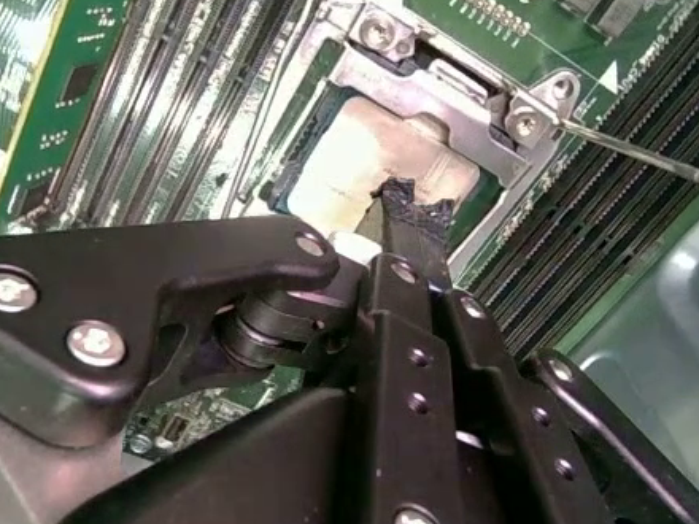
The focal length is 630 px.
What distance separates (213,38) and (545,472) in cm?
12.8

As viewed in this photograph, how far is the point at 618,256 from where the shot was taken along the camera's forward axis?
194 mm

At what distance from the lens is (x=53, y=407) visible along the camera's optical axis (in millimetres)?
66

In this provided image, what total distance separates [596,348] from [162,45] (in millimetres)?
160

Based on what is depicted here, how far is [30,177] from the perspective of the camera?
6.06 inches

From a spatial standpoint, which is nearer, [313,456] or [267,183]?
[313,456]

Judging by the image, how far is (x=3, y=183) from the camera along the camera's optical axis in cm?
14.4

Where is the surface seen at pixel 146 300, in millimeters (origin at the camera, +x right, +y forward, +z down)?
(-26, 81, 5)

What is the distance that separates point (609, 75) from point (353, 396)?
4.95 inches

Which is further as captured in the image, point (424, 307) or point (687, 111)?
point (687, 111)

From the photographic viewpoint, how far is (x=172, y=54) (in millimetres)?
159

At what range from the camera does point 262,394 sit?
8.76 inches

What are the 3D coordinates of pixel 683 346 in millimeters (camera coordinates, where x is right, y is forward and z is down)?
(95, 178, 24)

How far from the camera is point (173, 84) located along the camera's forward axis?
0.163 meters

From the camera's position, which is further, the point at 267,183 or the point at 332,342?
the point at 267,183

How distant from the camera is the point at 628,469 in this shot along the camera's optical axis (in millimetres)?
100

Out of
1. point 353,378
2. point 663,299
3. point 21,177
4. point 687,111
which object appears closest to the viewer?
point 353,378

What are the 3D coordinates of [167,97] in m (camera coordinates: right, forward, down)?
(-0.047, 0.165, -0.043)

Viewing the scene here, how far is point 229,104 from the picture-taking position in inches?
6.58

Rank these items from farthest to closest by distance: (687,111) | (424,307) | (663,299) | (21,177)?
(663,299) > (687,111) > (21,177) > (424,307)

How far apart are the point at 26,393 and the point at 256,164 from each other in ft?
0.383

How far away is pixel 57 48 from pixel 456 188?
10.4 centimetres
